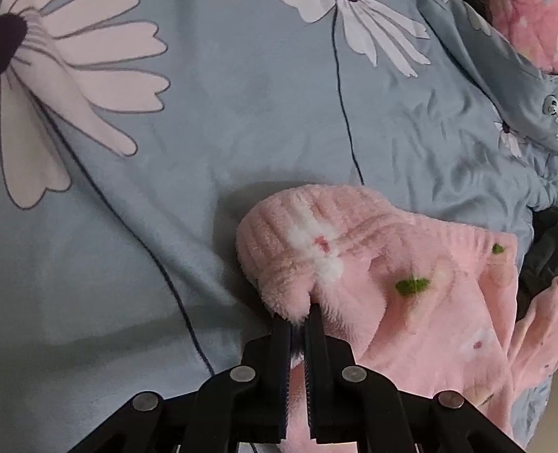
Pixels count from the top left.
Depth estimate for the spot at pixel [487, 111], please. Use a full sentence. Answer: The z-distance from the camera to the spot at pixel [487, 111] is 13.0 inches.
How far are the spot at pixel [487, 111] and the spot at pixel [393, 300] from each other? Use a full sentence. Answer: The direct distance between the spot at pixel [487, 111] and the spot at pixel [393, 300] works out to 13.7 inches.
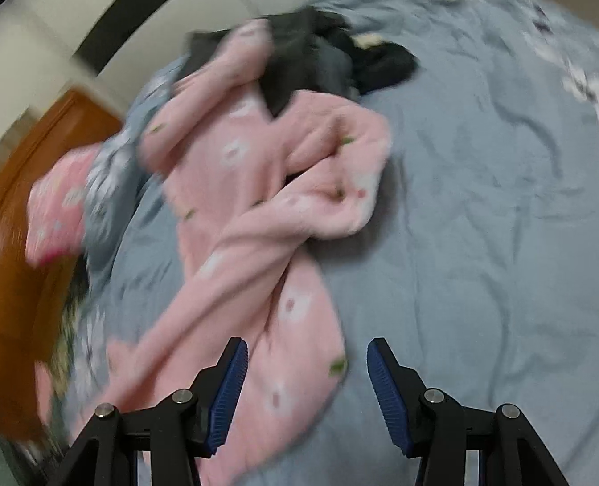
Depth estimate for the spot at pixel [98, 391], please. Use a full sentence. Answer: The z-distance from the camera to the spot at pixel [98, 391] is 15.6 inches.
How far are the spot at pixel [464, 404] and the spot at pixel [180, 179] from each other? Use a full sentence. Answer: The direct distance between the spot at pixel [464, 404] and the spot at pixel [180, 179] works out to 14.5 inches.
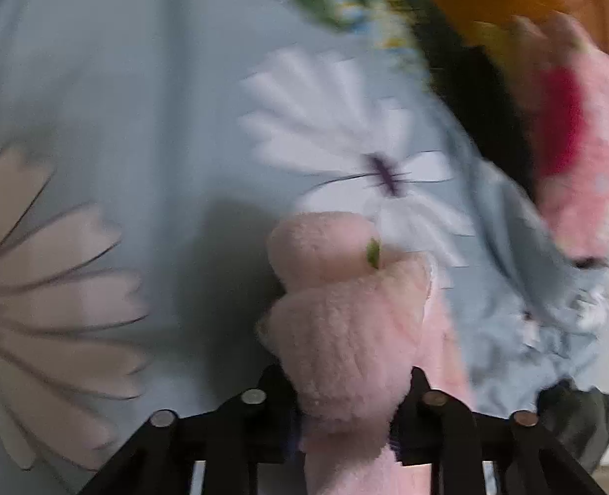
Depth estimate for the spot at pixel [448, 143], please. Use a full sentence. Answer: The z-distance from the camera to the spot at pixel [448, 143] is 12.0 inches.
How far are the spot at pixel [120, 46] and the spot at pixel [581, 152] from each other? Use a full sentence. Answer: The direct distance between the spot at pixel [120, 46] and the spot at pixel [581, 152] works out to 18.3 inches.
